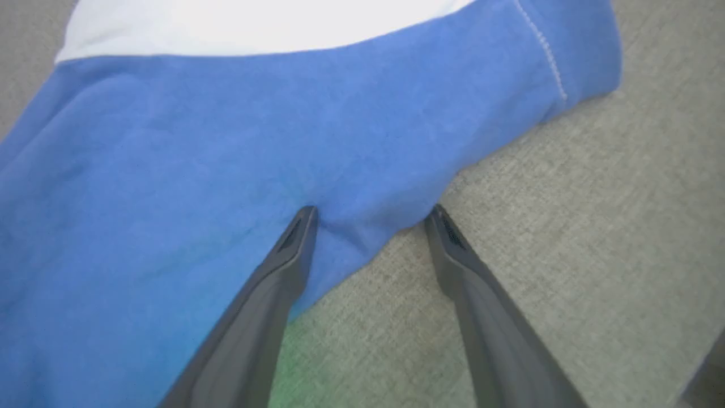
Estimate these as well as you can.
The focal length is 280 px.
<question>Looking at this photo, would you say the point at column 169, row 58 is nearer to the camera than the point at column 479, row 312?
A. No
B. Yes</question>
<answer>A</answer>
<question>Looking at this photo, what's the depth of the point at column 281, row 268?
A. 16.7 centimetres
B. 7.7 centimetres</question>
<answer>B</answer>
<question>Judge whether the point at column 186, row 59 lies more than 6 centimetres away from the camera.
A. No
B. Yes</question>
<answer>B</answer>
